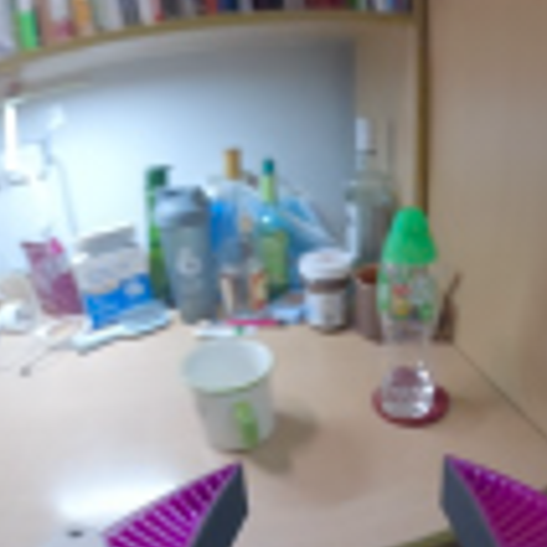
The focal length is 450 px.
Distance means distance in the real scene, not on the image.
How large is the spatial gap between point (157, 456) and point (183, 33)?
518 millimetres

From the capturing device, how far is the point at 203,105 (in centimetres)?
89.9

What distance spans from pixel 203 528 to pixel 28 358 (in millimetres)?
684

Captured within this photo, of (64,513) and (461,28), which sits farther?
(461,28)

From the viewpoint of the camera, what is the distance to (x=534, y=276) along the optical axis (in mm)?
418

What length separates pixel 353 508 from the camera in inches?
14.66

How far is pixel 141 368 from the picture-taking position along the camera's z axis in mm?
622

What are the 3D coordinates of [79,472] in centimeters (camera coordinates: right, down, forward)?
(-22.3, 21.4, 43.3)

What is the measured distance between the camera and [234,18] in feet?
1.662

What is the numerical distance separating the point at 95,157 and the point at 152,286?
33.6 cm

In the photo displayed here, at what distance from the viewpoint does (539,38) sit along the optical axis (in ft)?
1.114

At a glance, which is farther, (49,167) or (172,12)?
(49,167)

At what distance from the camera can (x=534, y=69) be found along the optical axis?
360 mm

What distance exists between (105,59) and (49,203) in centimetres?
37.9

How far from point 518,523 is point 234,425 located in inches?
14.52

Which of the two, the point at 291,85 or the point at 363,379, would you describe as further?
the point at 291,85

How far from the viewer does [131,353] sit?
665 mm

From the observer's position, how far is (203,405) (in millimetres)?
431

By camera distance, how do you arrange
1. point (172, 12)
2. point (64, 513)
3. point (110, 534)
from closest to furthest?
point (110, 534) < point (64, 513) < point (172, 12)

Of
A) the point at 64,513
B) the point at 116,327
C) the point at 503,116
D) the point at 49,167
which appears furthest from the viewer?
the point at 49,167

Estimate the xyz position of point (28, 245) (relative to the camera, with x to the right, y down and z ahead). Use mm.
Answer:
(-454, -55, 740)

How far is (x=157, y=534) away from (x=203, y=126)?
90.2 centimetres

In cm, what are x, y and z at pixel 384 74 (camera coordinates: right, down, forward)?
(16.9, -32.4, 66.5)
